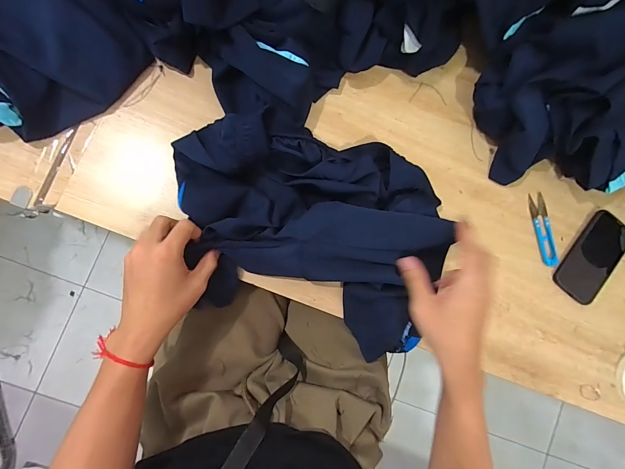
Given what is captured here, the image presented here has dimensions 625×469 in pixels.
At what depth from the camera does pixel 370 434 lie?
1.578ft

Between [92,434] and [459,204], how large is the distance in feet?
1.824

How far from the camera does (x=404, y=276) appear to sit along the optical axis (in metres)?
0.412

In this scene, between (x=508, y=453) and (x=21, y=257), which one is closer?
(x=21, y=257)

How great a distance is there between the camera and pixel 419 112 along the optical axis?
509 millimetres

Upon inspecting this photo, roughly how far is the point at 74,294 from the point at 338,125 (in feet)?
4.076

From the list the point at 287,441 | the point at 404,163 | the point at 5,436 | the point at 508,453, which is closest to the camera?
the point at 287,441

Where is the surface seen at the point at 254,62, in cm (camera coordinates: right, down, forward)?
(-7.6, -22.4, 41.1)

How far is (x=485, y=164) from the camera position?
0.518 m

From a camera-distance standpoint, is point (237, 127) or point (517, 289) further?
point (517, 289)

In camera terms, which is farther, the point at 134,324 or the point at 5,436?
the point at 5,436

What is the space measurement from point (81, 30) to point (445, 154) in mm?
552

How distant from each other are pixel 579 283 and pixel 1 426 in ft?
5.956

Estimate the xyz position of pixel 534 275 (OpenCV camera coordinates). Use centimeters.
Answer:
(36.0, 6.6, 51.0)

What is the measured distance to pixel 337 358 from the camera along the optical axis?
0.483m

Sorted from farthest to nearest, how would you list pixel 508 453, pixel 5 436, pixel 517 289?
pixel 508 453
pixel 5 436
pixel 517 289

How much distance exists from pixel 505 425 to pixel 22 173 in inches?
74.69

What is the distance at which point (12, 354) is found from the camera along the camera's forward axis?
1.181m

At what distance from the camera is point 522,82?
43.6 centimetres

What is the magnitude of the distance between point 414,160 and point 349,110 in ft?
0.428

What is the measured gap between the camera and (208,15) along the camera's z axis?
1.257ft

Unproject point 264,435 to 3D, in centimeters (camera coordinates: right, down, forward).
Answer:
(-5.8, 24.6, 38.6)

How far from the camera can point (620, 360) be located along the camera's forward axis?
20.65 inches
